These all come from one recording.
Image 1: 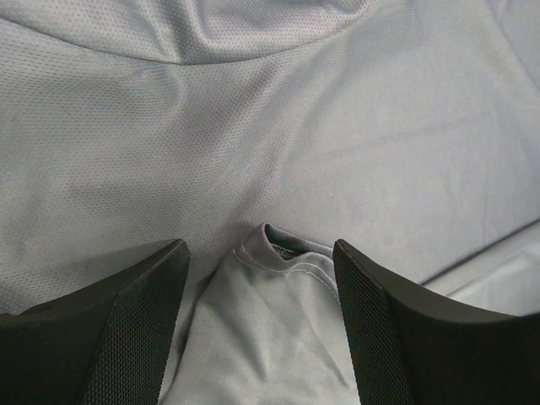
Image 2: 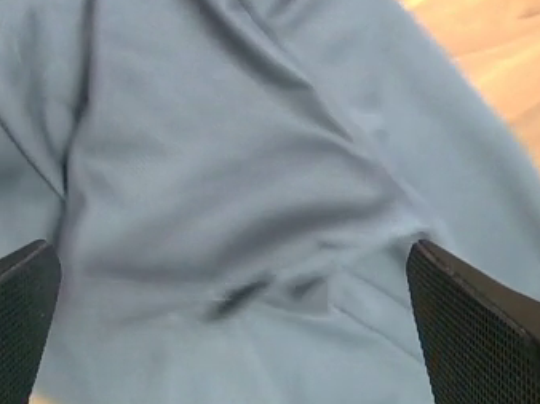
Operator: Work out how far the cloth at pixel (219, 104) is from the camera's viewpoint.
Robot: Maybe 9.8 inches.
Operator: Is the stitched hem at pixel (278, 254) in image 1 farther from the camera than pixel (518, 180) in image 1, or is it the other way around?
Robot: Pixel (518, 180) in image 1 sits farther back.
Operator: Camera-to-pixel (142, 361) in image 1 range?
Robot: Approximately 4.0 inches.
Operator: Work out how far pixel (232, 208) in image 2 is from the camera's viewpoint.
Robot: Pixel (232, 208) in image 2 sits about 10.1 inches away.
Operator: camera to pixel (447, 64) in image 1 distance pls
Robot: Approximately 8.2 inches.
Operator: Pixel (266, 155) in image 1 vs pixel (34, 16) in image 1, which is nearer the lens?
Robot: pixel (34, 16) in image 1
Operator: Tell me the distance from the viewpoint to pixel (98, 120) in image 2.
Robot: About 8.9 inches from the camera.
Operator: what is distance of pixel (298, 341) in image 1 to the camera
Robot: The depth is 7.3 inches.
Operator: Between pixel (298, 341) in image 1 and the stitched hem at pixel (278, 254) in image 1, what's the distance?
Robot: That's roughly 2.2 inches.
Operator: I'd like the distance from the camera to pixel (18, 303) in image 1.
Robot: The depth is 4.9 inches.
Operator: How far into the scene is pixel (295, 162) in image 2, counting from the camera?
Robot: Pixel (295, 162) in image 2 sits about 10.6 inches away.
